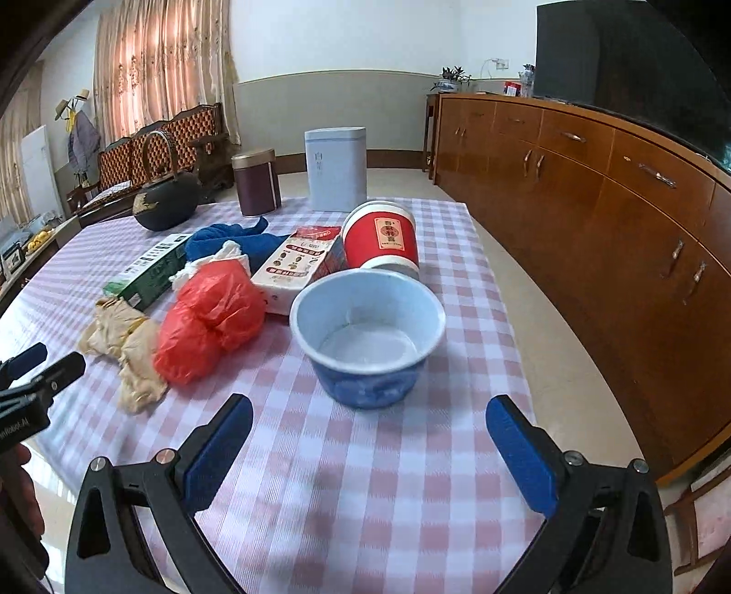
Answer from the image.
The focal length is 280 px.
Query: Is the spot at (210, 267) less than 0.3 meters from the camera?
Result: Yes
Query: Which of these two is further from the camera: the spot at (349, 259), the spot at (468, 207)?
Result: The spot at (468, 207)
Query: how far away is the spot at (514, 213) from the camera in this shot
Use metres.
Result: Roughly 1.097 meters
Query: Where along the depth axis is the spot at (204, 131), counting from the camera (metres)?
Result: Roughly 1.697 meters
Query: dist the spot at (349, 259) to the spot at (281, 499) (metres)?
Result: Roughly 0.184 meters
